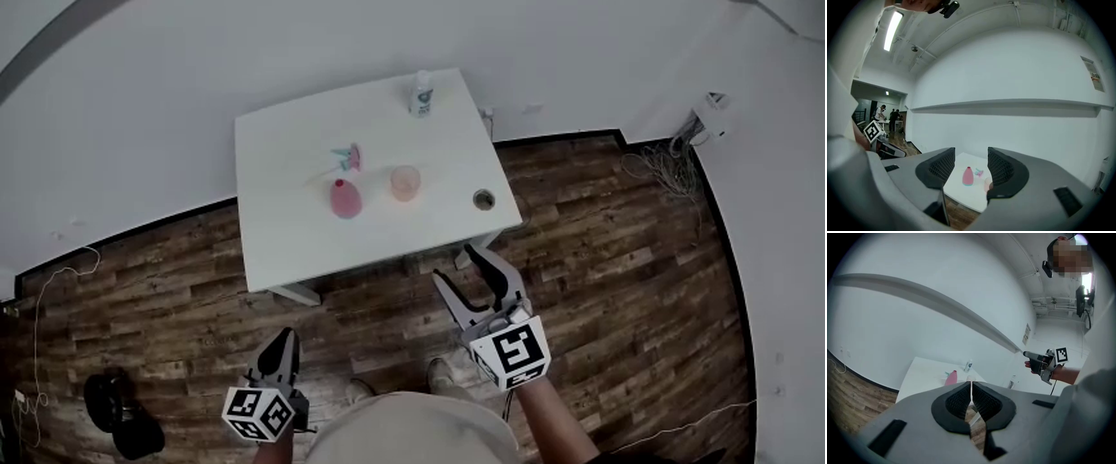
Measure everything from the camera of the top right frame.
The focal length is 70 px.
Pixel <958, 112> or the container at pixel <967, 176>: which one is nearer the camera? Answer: the container at pixel <967, 176>
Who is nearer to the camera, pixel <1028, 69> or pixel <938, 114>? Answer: pixel <1028, 69>
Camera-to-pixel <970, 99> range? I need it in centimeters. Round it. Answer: about 85 centimetres
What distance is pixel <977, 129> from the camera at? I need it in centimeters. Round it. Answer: about 91 centimetres
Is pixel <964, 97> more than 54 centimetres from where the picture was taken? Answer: yep
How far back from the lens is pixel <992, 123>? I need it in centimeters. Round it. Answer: about 82 centimetres
